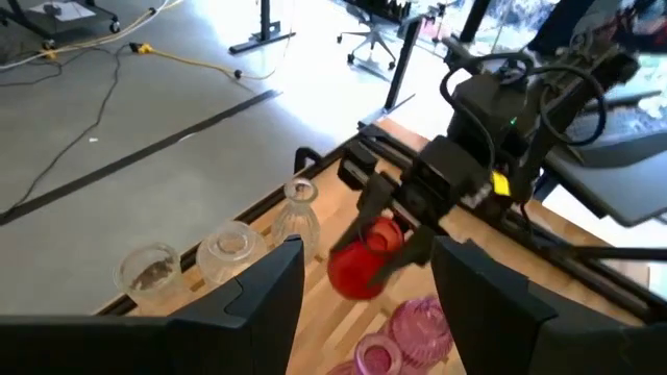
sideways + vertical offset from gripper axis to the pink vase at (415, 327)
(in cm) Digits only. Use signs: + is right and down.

[6.1, 16.8]

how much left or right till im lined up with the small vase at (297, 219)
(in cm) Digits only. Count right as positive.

-5.8

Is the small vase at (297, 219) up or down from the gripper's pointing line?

down

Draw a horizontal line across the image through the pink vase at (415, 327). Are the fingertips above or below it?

above

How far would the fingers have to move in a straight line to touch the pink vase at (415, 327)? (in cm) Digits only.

23.4

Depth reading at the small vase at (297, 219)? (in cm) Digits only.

40.3

